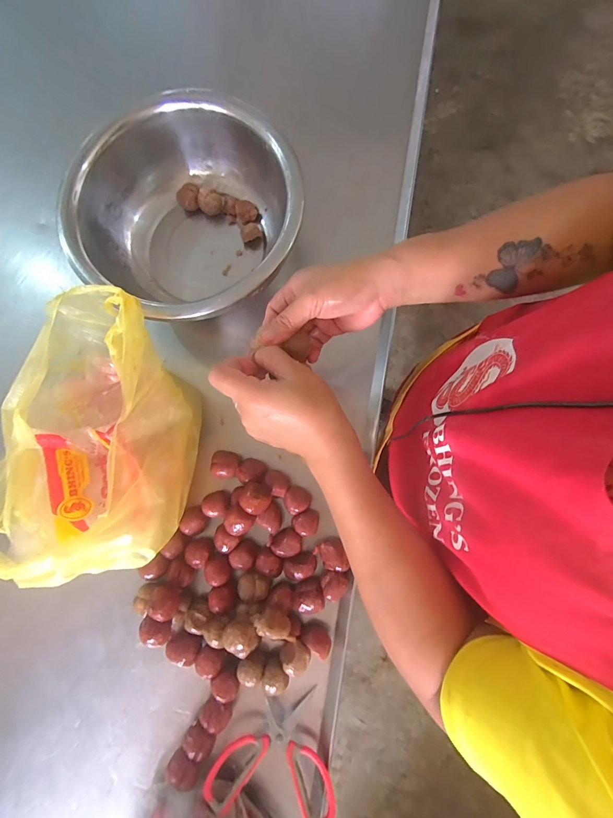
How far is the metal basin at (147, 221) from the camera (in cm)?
49.1
